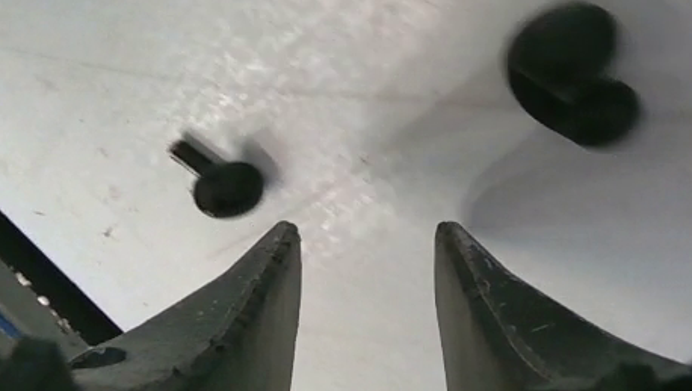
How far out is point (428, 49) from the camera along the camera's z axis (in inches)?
5.02

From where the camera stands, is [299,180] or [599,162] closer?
[599,162]

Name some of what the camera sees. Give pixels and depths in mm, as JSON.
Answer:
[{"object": "stemmed earbud", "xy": [222, 184], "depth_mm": 171}]

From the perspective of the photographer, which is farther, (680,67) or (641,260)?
(641,260)

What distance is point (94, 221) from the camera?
0.785 feet

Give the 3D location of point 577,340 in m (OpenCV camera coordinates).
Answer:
(0.028, 0.018, 0.080)

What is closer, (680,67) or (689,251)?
(680,67)

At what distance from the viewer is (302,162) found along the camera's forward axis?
0.166m

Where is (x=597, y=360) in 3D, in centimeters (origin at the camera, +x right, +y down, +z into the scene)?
(2.7, 1.8, 7.1)

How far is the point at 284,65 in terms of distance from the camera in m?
0.149

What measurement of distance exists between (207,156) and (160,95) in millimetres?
21

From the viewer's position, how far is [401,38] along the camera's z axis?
129 mm

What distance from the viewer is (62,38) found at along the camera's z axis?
184 millimetres

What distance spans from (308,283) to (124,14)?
0.091 meters

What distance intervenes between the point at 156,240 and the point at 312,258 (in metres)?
0.066

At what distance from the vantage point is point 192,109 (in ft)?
0.573

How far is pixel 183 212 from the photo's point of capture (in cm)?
20.7
